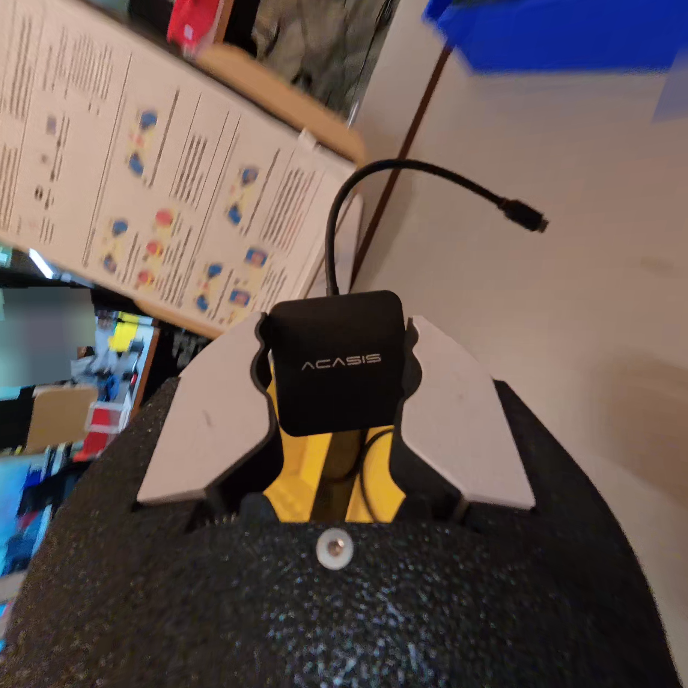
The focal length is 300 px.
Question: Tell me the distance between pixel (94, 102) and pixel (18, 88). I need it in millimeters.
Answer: Straight line: 84 mm.

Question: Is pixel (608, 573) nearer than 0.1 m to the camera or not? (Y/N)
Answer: Y

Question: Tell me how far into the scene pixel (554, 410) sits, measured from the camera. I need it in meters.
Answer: 0.295 m, roughly.

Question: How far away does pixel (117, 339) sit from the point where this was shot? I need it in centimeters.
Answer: I'd say 171.4 cm.

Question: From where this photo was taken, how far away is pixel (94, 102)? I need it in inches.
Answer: It's about 13.5 in away.

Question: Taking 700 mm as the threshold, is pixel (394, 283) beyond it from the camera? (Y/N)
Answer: N

